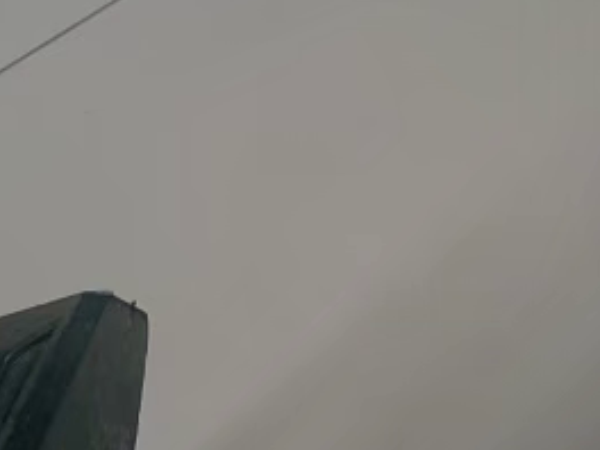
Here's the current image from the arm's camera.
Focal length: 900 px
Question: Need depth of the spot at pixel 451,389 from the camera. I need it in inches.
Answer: About 6.8 in.

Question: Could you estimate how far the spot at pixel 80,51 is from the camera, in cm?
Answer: Looks like 26.1 cm.

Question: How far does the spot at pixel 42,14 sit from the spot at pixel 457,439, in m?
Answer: ~0.182 m

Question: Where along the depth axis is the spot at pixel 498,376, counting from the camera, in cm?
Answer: I'd estimate 17.2 cm.

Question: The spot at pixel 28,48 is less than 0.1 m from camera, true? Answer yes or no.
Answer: No.

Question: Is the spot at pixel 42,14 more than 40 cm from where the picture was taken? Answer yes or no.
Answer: No.

